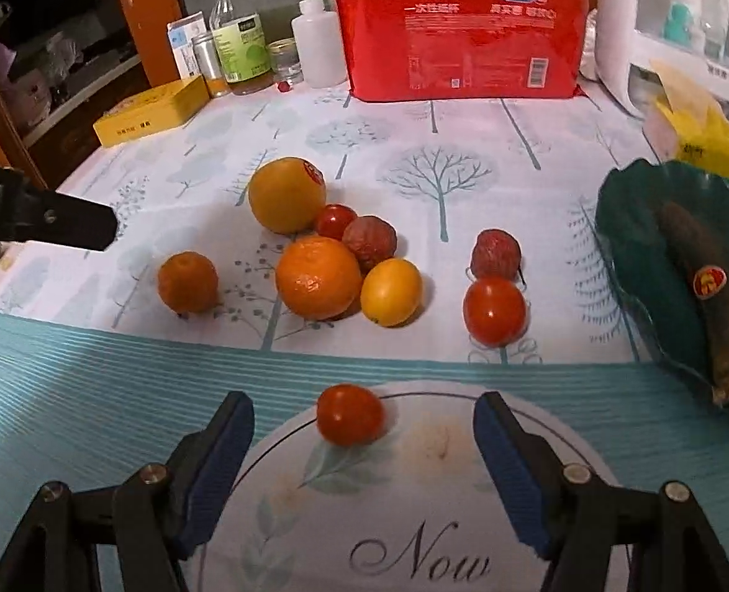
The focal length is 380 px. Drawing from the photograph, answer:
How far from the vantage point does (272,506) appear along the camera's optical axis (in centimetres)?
14.9

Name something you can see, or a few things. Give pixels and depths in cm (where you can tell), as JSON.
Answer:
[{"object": "cherry tomato", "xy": [350, 416], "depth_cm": 15.3}, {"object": "dark green leaf dish", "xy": [642, 216], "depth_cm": 22.0}, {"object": "dark banana", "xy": [704, 297]}, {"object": "yellow tissue pack", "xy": [716, 136]}, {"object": "yellow box", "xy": [151, 111], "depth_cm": 44.0}, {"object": "white clear-fronted case", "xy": [692, 18]}]

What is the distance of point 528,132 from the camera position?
32.6 centimetres

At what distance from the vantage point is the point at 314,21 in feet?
1.281

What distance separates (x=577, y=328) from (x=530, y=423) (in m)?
0.064

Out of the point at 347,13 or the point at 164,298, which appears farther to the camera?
the point at 347,13

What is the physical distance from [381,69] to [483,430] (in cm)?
38.1

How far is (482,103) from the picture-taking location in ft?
1.232

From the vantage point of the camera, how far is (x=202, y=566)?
130 millimetres

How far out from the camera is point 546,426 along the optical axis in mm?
157

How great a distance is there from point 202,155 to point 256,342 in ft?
0.907

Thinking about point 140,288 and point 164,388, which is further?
point 140,288

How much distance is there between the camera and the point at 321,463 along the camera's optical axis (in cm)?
16.1

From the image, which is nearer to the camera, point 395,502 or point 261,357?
point 395,502

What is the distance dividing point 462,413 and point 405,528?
6.0 centimetres

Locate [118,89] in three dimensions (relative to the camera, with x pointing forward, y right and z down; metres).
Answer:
(1.200, -1.055, -0.889)

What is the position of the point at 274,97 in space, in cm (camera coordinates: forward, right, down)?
(46.3, -12.5, -27.4)

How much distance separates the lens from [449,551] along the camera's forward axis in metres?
0.128
